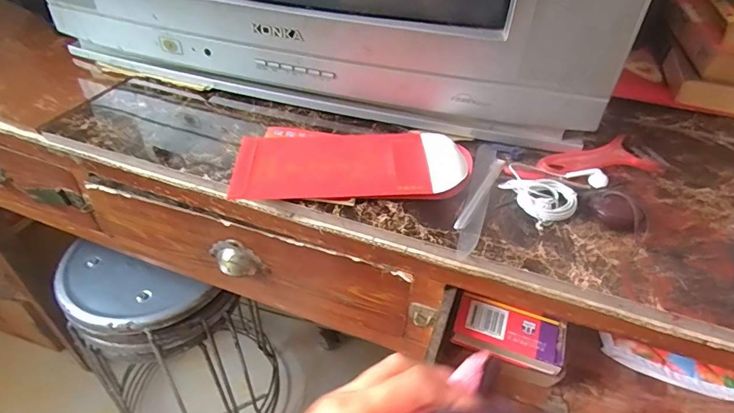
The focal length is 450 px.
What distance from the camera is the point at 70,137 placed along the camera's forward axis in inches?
17.52

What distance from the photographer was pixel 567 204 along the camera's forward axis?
37.0 centimetres

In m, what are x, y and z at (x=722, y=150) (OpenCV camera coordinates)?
(0.358, -0.056, 0.455)

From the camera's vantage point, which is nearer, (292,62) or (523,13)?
(523,13)

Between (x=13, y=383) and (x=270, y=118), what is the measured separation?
44.96 inches

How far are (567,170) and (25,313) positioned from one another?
122.0cm

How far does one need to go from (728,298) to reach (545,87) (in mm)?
211

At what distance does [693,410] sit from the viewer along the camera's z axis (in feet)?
1.457

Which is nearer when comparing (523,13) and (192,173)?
(523,13)

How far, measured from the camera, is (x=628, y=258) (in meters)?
0.341

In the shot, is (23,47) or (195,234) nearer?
(195,234)

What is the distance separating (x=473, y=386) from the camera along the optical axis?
0.261 metres

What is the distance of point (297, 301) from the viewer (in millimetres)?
536

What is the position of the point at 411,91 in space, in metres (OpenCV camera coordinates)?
(0.043, -0.110, 0.433)

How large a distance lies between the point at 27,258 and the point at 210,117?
0.739 m

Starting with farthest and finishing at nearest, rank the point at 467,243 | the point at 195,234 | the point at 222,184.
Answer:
the point at 195,234 > the point at 222,184 > the point at 467,243

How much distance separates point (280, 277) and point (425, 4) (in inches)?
15.55

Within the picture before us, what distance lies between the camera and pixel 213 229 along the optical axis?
0.501 metres

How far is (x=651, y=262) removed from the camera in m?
0.338

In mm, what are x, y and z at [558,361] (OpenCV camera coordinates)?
(178, 144, 421)

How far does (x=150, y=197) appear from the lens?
0.515m

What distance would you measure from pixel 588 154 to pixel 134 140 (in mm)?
437

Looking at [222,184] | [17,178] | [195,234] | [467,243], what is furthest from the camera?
[17,178]
